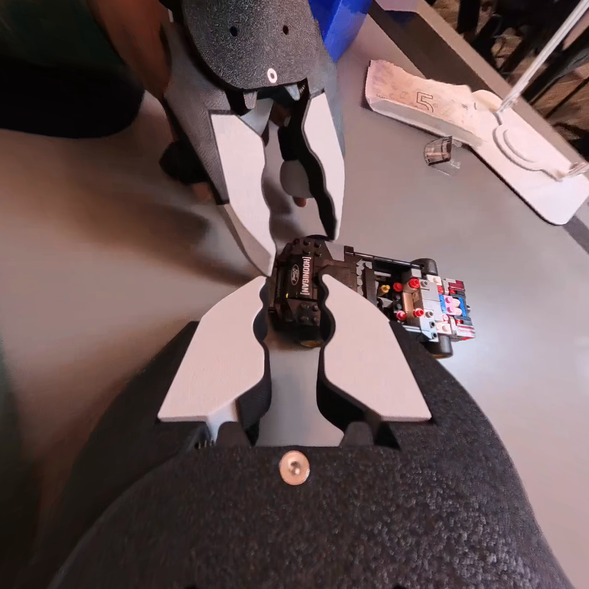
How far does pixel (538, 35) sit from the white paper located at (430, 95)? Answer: 69.2 inches
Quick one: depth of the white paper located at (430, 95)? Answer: 13.4 inches
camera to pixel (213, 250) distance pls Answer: 7.4 inches
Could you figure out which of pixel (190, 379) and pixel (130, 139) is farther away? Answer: Pixel (130, 139)
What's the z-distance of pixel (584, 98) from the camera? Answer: 99.1 inches
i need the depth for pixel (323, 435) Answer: 6.2 inches
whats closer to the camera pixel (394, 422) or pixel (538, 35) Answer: Pixel (394, 422)
